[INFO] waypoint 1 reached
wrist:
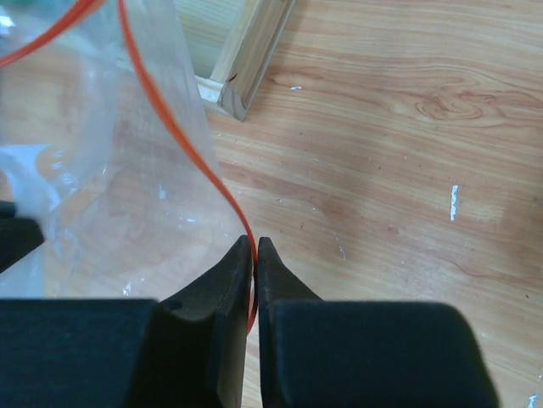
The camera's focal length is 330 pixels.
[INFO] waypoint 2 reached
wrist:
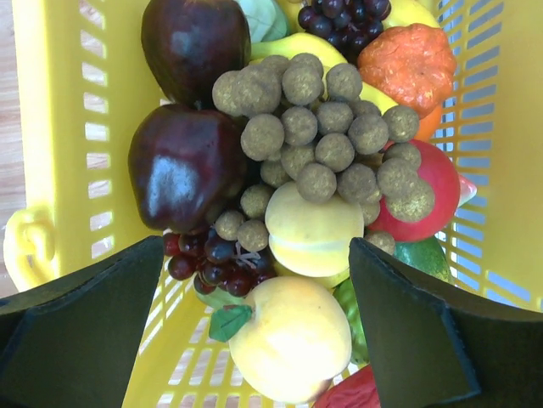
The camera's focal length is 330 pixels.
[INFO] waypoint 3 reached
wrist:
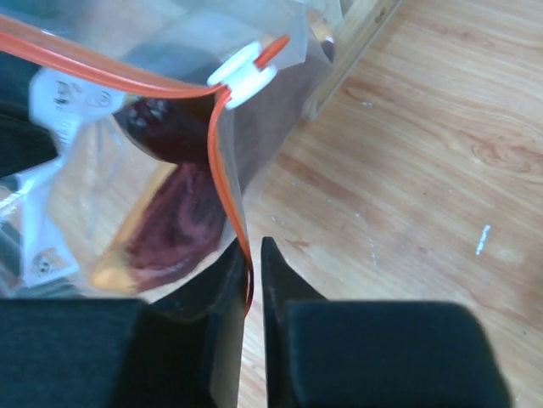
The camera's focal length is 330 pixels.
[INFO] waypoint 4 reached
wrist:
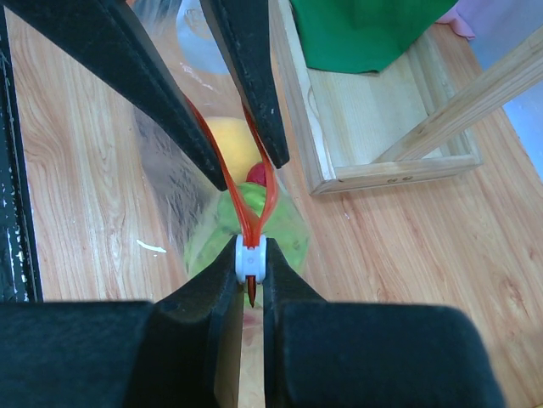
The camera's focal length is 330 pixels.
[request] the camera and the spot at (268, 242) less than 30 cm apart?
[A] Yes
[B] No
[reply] [A] Yes
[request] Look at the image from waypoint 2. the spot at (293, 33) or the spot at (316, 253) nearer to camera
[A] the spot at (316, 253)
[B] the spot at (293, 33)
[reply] [A] the spot at (316, 253)
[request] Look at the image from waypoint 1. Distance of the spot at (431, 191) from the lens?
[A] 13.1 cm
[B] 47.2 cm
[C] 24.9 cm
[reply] [C] 24.9 cm
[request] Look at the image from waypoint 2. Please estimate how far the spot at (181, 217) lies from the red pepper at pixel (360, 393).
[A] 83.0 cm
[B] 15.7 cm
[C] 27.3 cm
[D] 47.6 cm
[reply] [B] 15.7 cm
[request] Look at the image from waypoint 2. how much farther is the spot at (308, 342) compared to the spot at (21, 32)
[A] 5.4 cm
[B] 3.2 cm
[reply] [A] 5.4 cm
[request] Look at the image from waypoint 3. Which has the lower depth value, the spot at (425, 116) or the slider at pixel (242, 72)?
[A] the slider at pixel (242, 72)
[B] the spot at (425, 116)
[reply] [A] the slider at pixel (242, 72)
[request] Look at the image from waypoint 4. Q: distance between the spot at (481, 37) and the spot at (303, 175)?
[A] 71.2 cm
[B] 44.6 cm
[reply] [B] 44.6 cm
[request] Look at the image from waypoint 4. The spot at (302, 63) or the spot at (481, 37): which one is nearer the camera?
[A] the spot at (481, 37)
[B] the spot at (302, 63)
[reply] [B] the spot at (302, 63)
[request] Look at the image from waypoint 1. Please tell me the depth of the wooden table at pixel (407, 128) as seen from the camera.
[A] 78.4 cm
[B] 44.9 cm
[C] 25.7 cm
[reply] [C] 25.7 cm
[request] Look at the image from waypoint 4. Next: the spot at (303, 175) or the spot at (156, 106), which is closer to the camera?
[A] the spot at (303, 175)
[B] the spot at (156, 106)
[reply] [B] the spot at (156, 106)
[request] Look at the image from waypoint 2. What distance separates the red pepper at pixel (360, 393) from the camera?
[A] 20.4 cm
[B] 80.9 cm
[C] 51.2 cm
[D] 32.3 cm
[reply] [A] 20.4 cm
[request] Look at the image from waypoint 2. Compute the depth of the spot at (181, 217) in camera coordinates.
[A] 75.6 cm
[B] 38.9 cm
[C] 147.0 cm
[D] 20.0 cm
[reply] [D] 20.0 cm
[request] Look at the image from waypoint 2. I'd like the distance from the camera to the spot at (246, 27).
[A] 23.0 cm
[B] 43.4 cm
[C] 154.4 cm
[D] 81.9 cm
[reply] [A] 23.0 cm
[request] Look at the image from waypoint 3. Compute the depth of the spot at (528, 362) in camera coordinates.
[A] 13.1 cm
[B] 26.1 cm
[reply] [B] 26.1 cm
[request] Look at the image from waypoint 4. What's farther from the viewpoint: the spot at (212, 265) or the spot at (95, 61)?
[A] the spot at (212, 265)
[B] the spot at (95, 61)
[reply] [A] the spot at (212, 265)
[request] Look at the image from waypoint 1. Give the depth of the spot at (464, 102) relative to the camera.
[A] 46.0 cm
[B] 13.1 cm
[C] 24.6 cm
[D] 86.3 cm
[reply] [C] 24.6 cm
